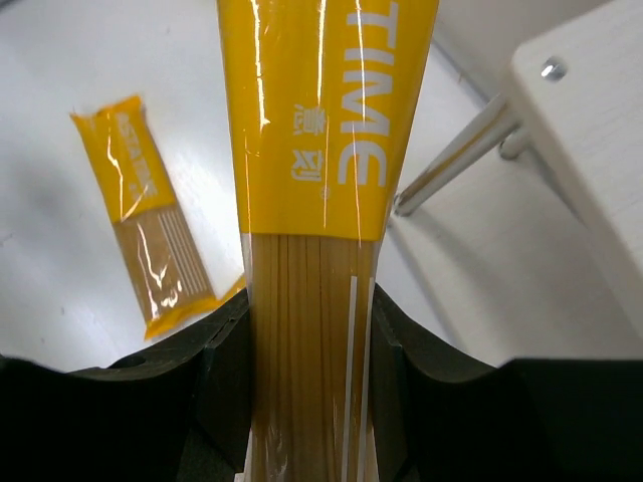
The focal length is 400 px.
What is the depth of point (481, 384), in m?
0.040
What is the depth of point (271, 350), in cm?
11.0
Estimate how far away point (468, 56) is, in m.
0.566
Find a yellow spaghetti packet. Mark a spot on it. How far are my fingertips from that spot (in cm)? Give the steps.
Where the fingertips would meet: pixel (314, 288), depth: about 14.9 cm
Yellow spaghetti packet: pixel (168, 275), depth: about 48.1 cm
Ahead = object depth - fingertip depth = 48.1 - 14.9 = 33.2 cm
Right of the fingertips: about -19.3 cm
Down from the fingertips: about 2.7 cm
Straight-line distance = sqrt(ahead^2 + right^2 + down^2) = sqrt(33.2^2 + (-19.3)^2 + 2.7^2) = 38.5 cm
